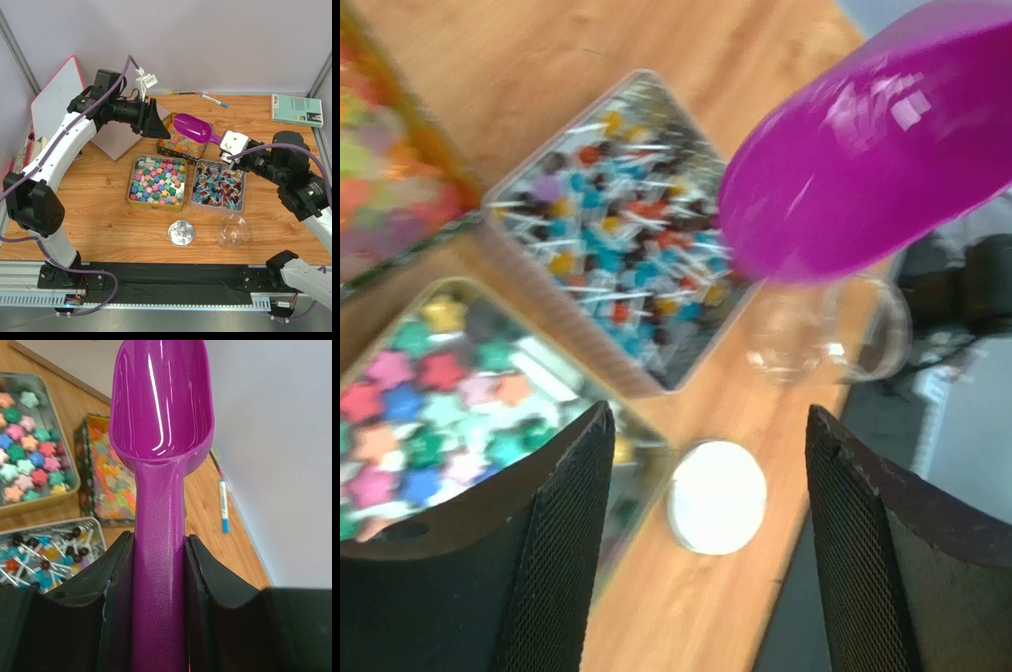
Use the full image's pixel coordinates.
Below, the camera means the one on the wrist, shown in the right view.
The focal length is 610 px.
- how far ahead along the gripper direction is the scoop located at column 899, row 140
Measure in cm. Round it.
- About 9 cm.
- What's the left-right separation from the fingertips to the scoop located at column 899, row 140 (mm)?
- Right by 58 mm.
